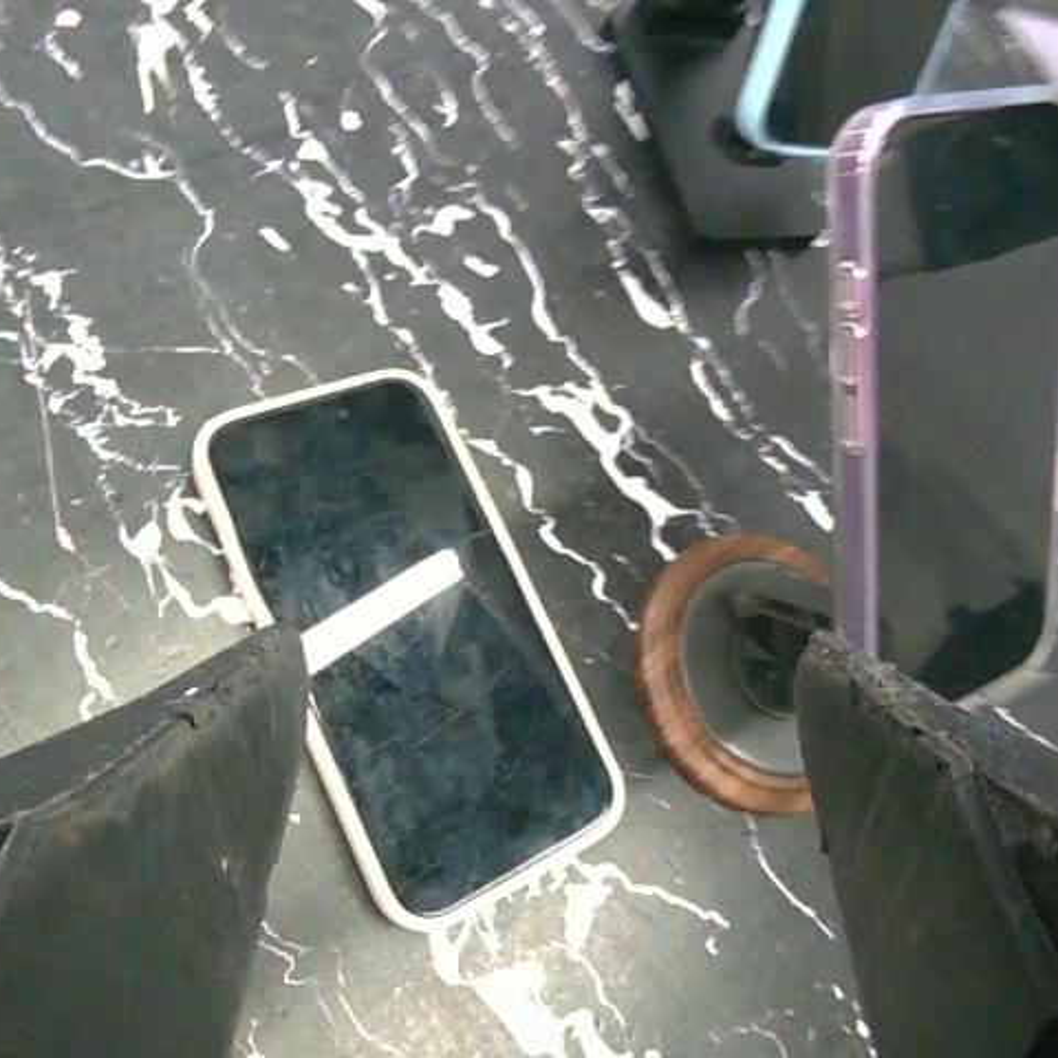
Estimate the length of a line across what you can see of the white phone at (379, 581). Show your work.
Physical span ≈ 15.1 cm
Edge pixels: (294, 394), (520, 887)
Span in pixels = √((520 - 294)² + (887 - 394)²) = 542 px
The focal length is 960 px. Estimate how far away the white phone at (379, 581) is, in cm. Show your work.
Depth = focal length × physical span / span in pixels = 960 × 15.1 / 542 = 26.7 cm
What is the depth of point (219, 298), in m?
0.288
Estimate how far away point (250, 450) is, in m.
0.265
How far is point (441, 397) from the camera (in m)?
0.308
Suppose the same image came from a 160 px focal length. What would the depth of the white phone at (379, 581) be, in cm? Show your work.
Depth = focal length × physical span / span in pixels = 160 × 15.1 / 542 = 4.5 cm
